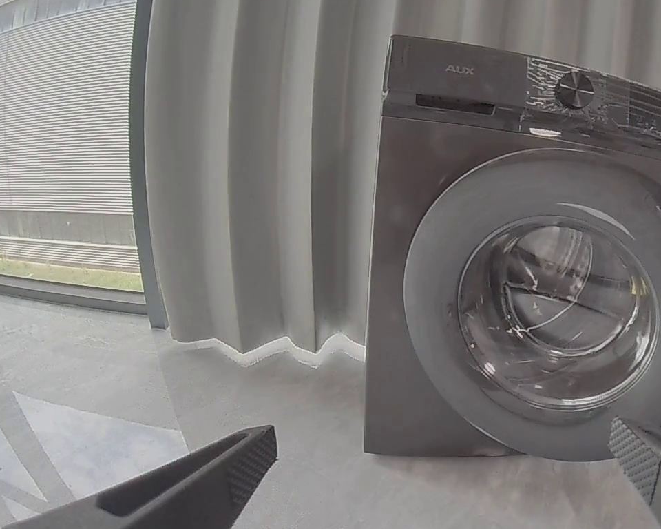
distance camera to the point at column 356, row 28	82.0 centimetres
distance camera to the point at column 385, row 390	68.1 centimetres
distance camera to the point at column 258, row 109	90.7 centimetres
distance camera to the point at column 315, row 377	106.1 centimetres
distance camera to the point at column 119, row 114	116.8 centimetres
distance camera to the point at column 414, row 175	52.6 centimetres
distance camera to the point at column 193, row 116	93.6 centimetres
